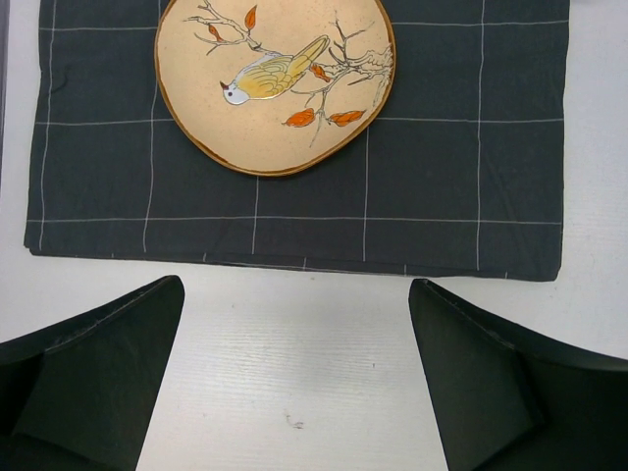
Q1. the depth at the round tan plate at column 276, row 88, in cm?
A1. Approximately 33.2 centimeters.

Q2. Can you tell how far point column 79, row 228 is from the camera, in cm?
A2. Approximately 34.2 centimeters.

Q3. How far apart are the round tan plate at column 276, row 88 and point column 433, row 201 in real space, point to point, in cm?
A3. Approximately 16.8 centimeters.

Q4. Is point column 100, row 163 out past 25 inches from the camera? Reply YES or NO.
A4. NO.

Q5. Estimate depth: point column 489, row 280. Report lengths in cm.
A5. Approximately 33.3 centimeters.

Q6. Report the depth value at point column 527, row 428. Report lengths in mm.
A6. Approximately 70 millimeters.

